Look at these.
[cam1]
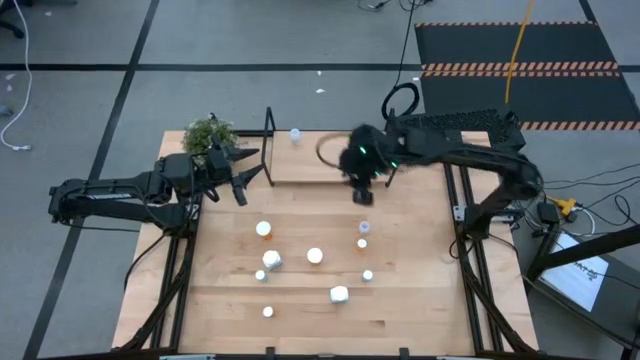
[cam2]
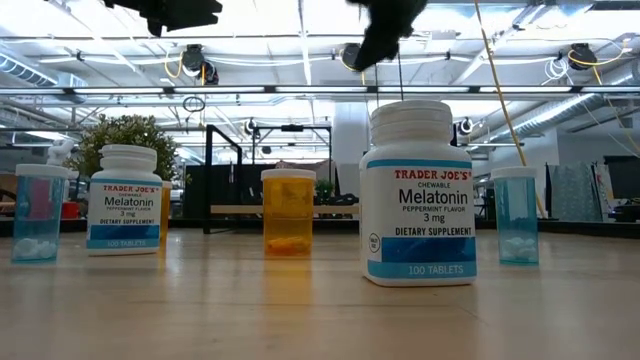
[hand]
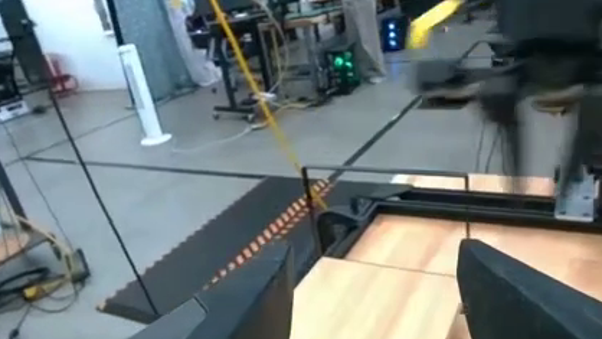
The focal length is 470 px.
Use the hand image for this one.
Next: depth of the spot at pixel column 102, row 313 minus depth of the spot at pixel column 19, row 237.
-0.54m
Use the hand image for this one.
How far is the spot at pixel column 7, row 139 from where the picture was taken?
4.93m
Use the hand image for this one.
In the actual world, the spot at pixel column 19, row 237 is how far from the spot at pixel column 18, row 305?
0.47m
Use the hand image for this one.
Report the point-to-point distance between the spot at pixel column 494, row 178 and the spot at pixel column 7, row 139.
5.29m
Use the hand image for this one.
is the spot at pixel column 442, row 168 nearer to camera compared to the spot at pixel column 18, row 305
no
